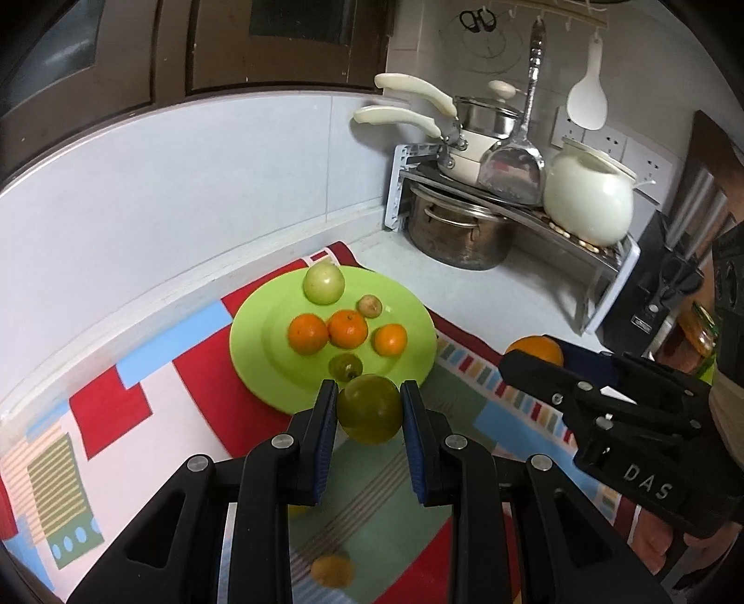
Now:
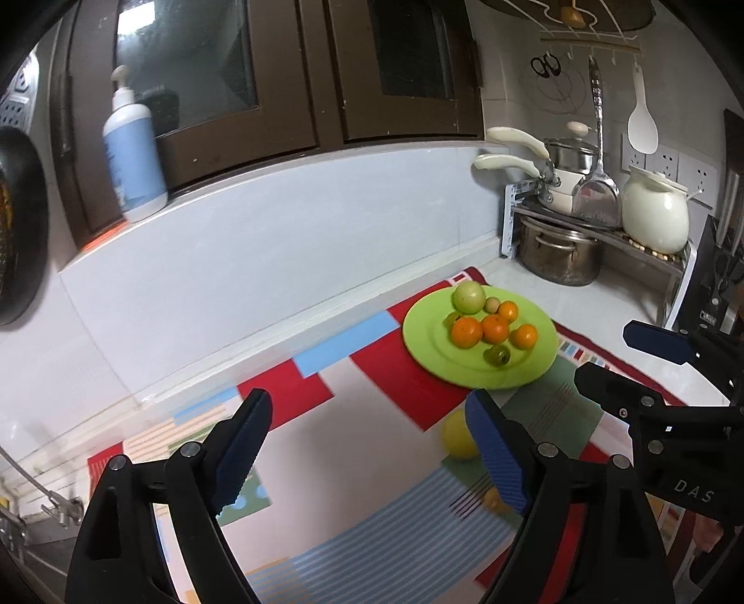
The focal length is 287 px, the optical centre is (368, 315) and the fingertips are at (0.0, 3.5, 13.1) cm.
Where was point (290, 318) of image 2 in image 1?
[112, 316]
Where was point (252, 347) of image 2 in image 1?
[79, 351]
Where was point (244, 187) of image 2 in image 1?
[59, 160]
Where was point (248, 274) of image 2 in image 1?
[61, 269]
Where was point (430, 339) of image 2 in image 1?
[264, 342]
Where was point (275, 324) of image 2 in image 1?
[101, 320]
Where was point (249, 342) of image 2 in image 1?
[77, 344]
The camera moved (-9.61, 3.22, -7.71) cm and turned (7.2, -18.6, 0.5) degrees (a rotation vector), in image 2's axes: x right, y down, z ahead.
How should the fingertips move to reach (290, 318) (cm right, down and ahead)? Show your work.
Match in image 1: (112, 316)
Lens distortion: too large to triangulate
Depth by eye ≈ 37.4 cm
Right of the camera ≈ -10.5 cm
Down from the camera ≈ 0.4 cm
Offset = (right, down, depth) - fingertips = (-10.5, 0.4, 37.4) - (0.0, 3.5, 13.1) = (-10.5, -3.1, 24.3) cm
If I closed now, would that point be between the fingertips? no
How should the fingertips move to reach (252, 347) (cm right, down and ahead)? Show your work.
Match in image 1: (79, 351)
Lens distortion: too large to triangulate
Depth by eye ≈ 35.2 cm
Right of the camera ≈ -15.3 cm
Down from the camera ≈ 4.2 cm
Offset = (right, down, depth) - fingertips = (-15.3, 4.2, 35.2) - (0.0, 3.5, 13.1) = (-15.3, 0.7, 22.1) cm
If I closed now, would that point be between the fingertips? no
